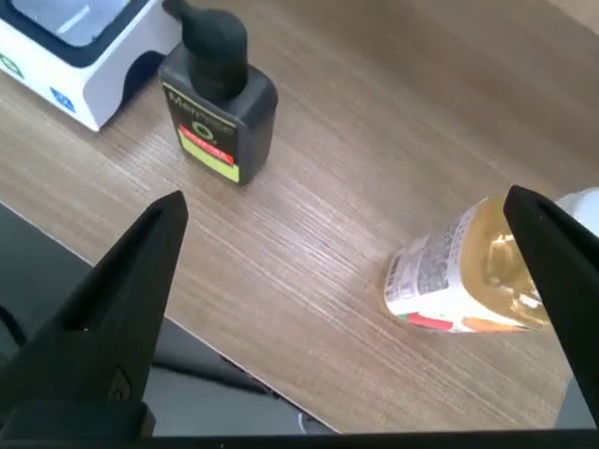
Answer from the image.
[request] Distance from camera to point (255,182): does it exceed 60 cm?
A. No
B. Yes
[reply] A
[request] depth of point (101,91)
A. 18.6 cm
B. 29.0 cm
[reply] B
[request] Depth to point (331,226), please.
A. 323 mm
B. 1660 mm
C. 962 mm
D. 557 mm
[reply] A
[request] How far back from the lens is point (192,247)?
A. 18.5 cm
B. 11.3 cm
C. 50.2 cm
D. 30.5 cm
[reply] D
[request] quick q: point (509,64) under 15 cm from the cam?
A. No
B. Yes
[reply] A
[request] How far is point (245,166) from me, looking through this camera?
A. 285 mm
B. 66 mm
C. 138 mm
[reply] A
